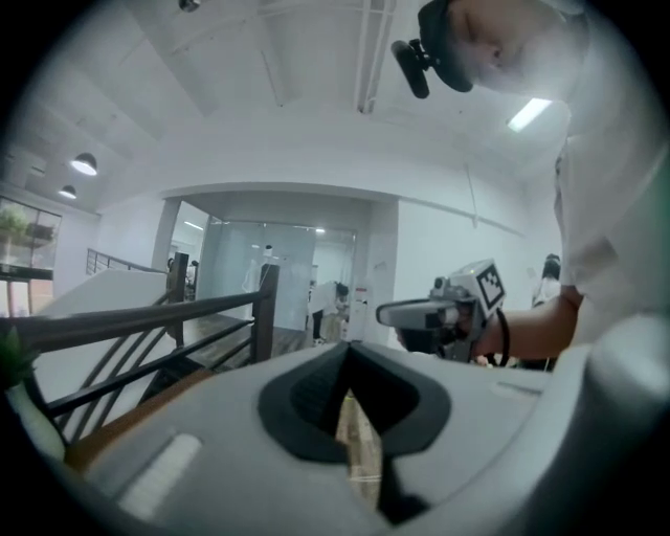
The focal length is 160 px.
**What margin of depth does the point at (260, 262) have over the point at (389, 220)?**
I'd say 158 cm.

**What's the z-distance of the point at (202, 330) from the camera?**
It's 222 cm away.

**Which one is more in the foreground, the point at (282, 221) or the point at (422, 255)?**
Going with the point at (422, 255).

